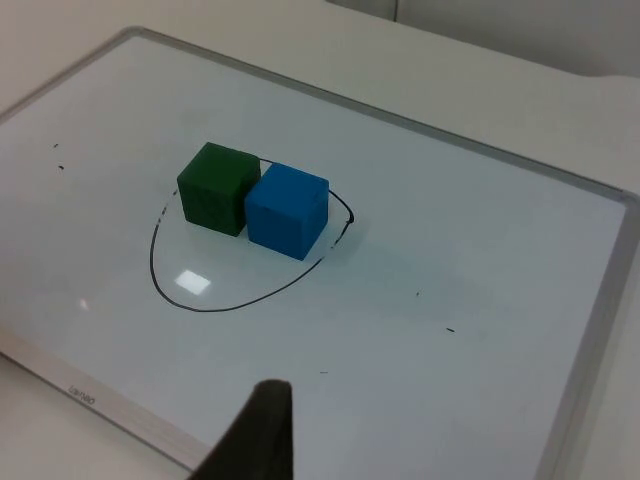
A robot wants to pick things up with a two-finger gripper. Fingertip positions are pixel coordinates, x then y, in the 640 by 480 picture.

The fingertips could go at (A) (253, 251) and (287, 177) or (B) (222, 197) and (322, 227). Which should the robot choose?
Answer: A

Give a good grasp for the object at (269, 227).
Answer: [[274, 259], [336, 192]]

